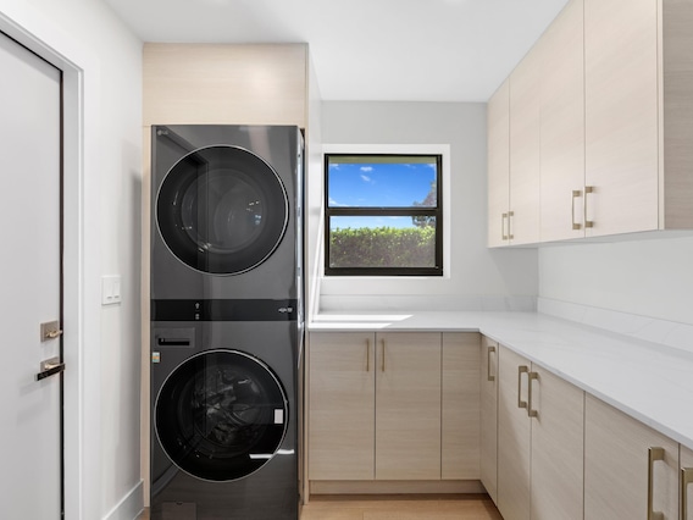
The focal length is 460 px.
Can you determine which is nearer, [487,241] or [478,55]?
[478,55]

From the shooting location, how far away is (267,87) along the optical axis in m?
2.30

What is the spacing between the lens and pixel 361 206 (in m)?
3.27

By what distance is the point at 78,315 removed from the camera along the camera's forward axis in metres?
1.77

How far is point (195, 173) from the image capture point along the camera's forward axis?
6.65ft

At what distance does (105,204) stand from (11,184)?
46cm

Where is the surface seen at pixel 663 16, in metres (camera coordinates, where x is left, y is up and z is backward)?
(-0.90, 0.69, -1.29)

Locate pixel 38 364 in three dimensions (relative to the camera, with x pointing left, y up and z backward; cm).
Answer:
(107, -36, -164)

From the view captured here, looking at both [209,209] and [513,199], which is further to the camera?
[513,199]

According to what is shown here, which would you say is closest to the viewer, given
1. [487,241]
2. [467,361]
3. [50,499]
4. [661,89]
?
[661,89]

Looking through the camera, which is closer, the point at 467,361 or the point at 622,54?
the point at 622,54

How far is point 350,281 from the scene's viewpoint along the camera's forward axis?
10.1 feet

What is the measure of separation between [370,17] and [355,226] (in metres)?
1.50

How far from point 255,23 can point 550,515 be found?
7.47 ft

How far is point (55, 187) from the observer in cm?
174

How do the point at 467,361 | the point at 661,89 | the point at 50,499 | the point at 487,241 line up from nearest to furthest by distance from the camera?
the point at 661,89
the point at 50,499
the point at 467,361
the point at 487,241

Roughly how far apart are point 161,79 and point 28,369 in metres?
1.46

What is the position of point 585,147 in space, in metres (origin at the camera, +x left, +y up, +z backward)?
(-0.91, 0.43, -1.74)

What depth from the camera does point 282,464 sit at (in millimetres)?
2061

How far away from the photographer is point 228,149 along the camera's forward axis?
203 cm

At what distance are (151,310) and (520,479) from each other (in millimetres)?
1660

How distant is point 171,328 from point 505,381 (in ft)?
4.76

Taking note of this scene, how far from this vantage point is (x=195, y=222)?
6.65 ft
